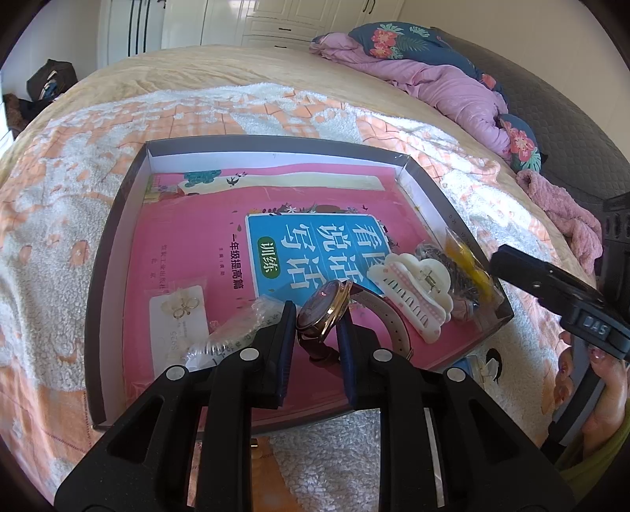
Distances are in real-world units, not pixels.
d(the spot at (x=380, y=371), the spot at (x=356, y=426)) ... 81 millimeters.
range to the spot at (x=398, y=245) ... 218 millimeters.
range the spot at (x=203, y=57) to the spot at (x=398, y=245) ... 995 millimeters.
